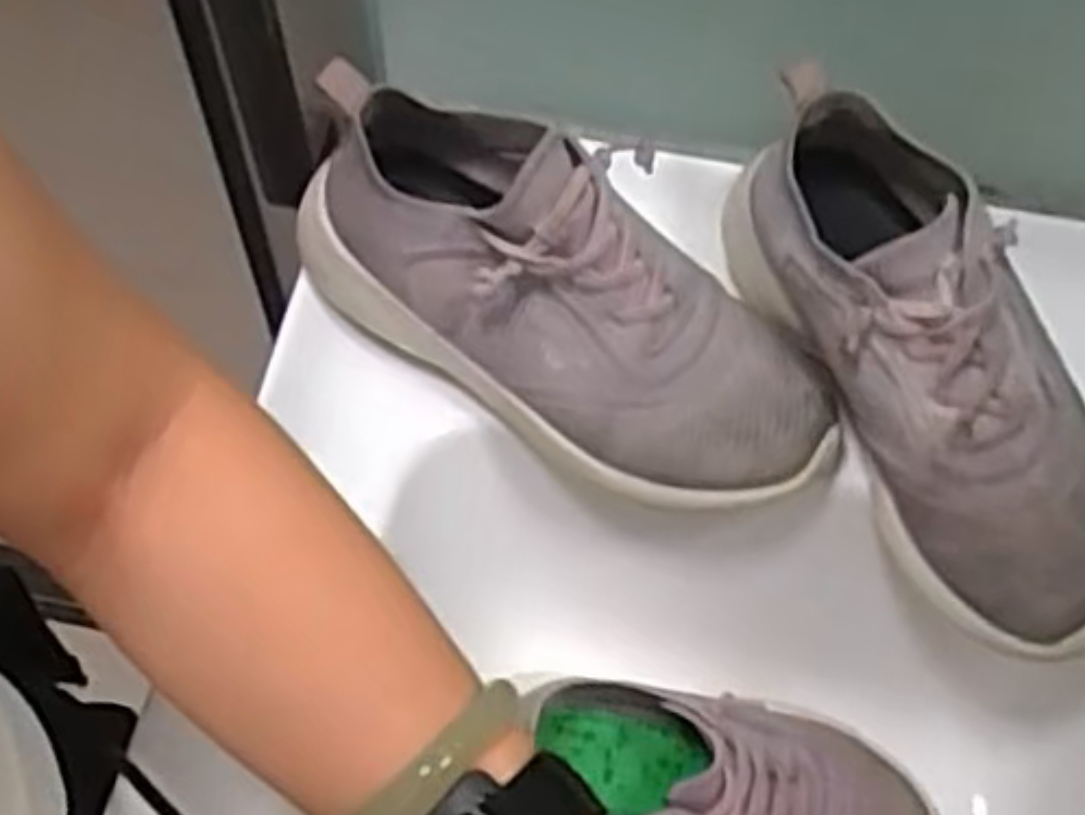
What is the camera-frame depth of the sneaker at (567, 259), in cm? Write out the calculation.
Opposite edges: (319, 89), (836, 443)
Real size parallel to the image plane: about 23.9 cm
Apparent size = sqrt((836 - 319)^2 + (443 - 89)^2) = 627 px
Focal length: about 1340 px
Distance = focal length * real size / apparent size = 1340 * 23.9 / 627 = 51.1 cm
